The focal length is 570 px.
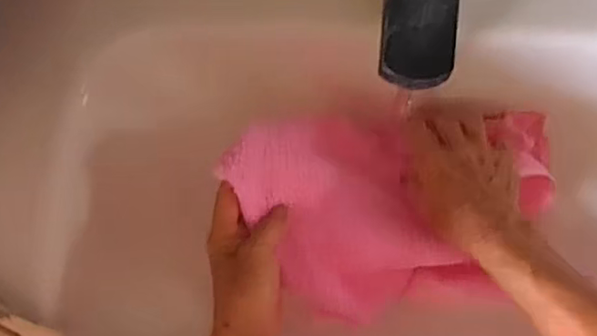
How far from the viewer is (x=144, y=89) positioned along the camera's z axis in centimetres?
52.4

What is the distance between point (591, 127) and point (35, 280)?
456 millimetres

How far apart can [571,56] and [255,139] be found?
0.842ft

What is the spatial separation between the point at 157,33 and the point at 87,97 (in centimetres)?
8.5

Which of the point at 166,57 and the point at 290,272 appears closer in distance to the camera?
the point at 290,272

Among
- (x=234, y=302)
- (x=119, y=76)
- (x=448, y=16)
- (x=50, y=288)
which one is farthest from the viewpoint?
(x=119, y=76)

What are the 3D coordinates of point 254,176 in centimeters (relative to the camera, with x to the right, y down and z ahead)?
(-3.4, 0.7, 43.0)

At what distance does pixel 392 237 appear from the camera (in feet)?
1.550

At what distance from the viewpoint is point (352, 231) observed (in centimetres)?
46.5

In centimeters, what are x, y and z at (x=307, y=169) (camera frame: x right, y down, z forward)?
(0.6, 0.2, 45.1)

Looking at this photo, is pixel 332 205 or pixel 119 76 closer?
pixel 332 205

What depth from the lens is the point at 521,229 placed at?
0.400 m

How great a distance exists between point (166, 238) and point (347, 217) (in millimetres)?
201

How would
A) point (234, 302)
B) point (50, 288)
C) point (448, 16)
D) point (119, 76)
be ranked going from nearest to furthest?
point (448, 16) → point (234, 302) → point (50, 288) → point (119, 76)

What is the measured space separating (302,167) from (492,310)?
20.6cm

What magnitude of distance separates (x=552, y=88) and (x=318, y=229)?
0.726ft

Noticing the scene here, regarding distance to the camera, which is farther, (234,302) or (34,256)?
(34,256)

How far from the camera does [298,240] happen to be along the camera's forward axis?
1.479 ft

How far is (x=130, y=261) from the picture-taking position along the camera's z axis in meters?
0.540

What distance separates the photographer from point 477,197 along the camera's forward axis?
42.3 cm

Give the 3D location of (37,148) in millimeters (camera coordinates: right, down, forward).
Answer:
(-211, -15, 461)

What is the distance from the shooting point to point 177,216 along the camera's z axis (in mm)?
572

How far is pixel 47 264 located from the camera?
43.3 centimetres
